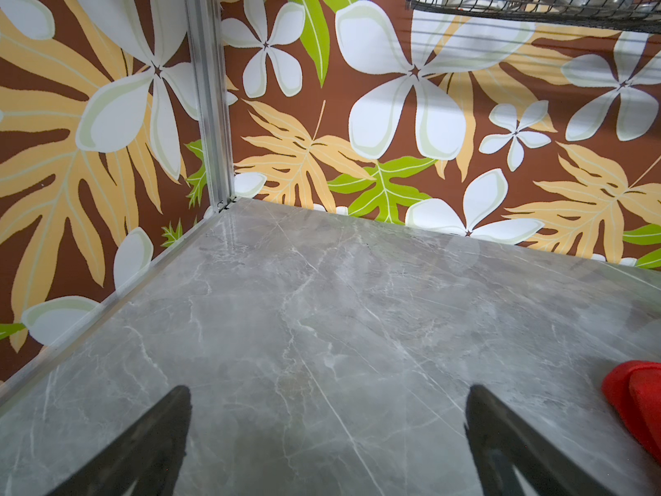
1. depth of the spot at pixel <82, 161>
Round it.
29 centimetres
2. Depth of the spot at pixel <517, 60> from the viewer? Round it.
38 centimetres
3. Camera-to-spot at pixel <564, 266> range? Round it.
43 centimetres
